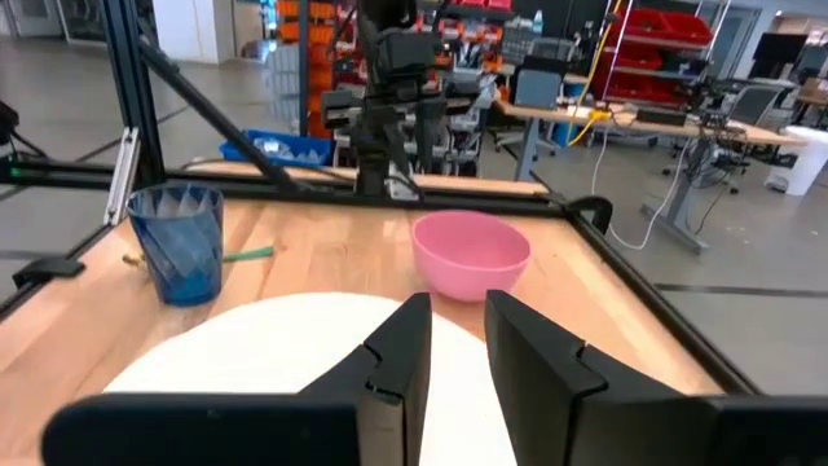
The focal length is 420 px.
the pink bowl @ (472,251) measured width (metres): 0.139
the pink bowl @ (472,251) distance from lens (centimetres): 57.5
